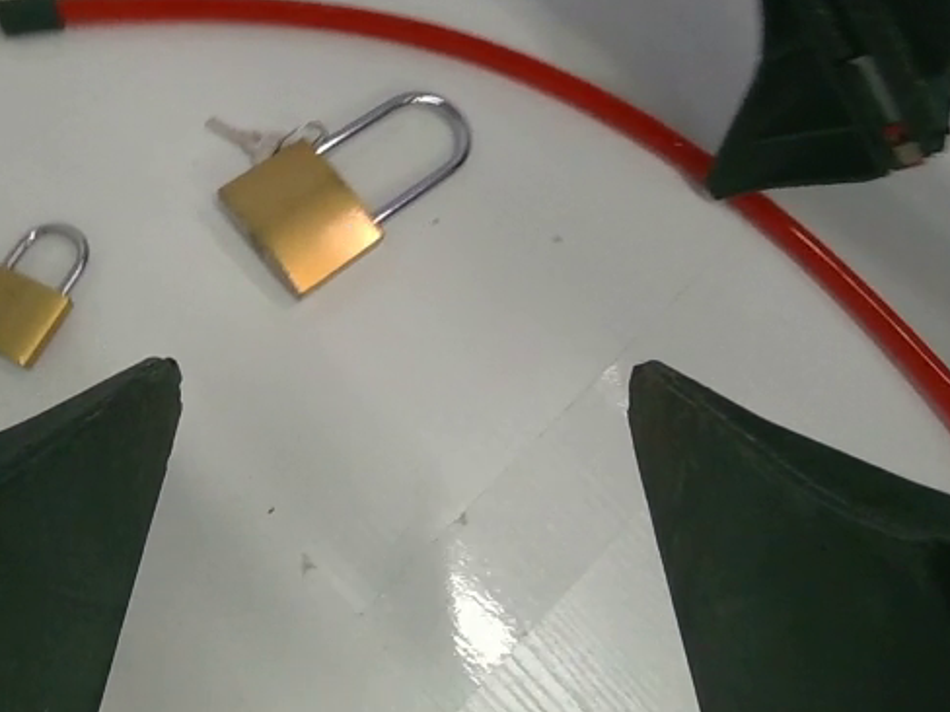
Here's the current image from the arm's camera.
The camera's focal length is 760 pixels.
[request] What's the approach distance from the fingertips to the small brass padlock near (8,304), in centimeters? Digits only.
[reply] 9.8
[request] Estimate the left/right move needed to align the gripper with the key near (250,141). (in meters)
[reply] 0.072 to the left
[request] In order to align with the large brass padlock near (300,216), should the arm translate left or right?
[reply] left
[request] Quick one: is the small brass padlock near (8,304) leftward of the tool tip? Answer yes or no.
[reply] Yes.
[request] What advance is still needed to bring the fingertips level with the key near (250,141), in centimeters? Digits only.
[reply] 18.4
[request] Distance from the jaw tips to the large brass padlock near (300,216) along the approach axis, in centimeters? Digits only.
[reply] 13.9
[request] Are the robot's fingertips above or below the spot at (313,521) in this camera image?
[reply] Above.
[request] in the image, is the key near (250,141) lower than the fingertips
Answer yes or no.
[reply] No.
